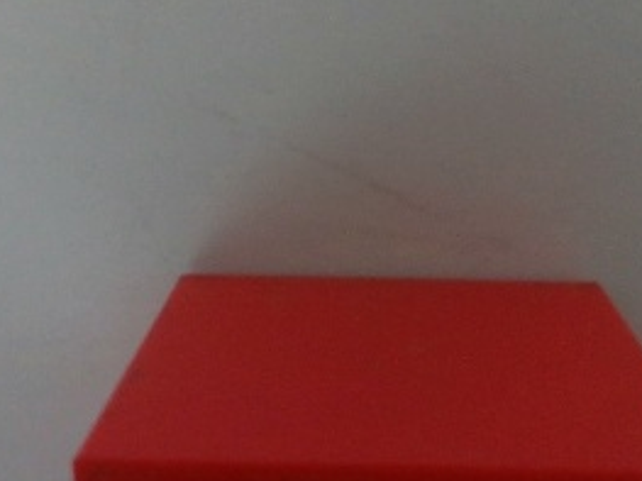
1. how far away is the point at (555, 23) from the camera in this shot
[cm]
12.7
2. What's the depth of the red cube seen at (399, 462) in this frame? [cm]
8.8
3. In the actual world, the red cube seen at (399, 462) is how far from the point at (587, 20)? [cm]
6.2
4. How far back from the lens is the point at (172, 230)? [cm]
13.0
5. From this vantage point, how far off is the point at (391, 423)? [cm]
9.5
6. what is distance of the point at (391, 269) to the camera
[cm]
13.1
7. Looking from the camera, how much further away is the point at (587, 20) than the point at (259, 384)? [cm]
2.5
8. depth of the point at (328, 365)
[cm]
10.7
